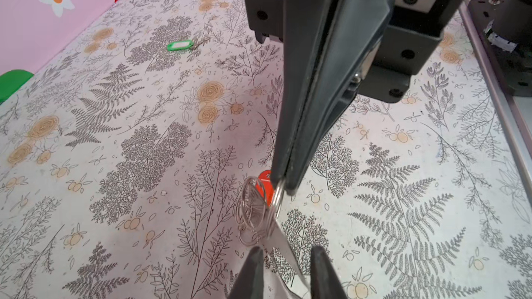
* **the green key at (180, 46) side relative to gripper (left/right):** Left.
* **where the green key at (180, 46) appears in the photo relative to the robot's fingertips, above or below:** Above.
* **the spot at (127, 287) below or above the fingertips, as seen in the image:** Below.
